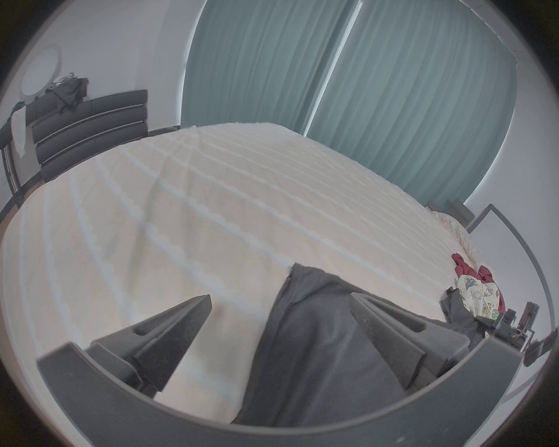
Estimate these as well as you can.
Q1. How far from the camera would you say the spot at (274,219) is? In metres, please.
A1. 0.250 m

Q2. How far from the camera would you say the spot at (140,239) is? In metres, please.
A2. 0.147 m

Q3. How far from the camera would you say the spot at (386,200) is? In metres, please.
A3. 0.563 m

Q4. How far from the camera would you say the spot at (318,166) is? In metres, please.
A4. 0.545 m

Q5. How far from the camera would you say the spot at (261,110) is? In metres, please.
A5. 1.195 m

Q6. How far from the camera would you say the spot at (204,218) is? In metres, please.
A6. 0.206 m

